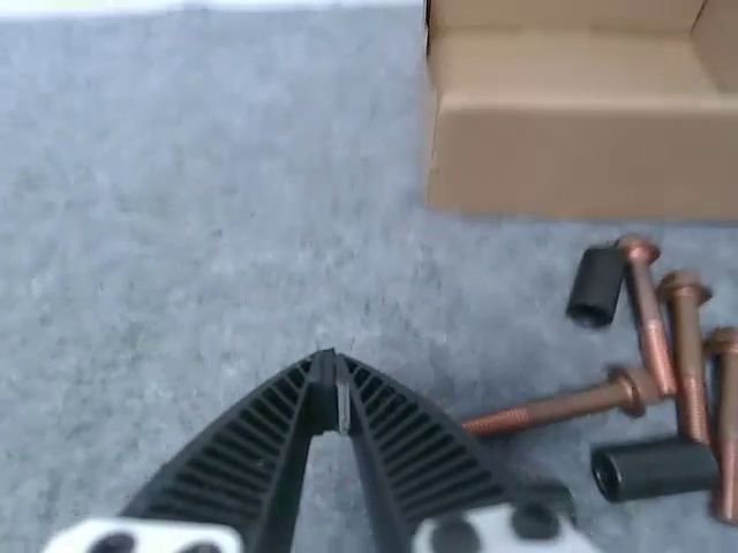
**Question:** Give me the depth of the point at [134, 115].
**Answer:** It's roughly 31.5 cm from the lens.

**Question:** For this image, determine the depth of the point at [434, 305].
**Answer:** 22.9 cm.

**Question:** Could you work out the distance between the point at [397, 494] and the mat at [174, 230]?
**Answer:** approx 20.7 cm

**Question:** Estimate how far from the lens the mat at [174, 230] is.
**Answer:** It's about 25.8 cm away.

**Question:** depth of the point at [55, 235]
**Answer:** 25.6 cm.

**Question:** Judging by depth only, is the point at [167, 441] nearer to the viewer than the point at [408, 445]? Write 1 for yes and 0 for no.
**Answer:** 0

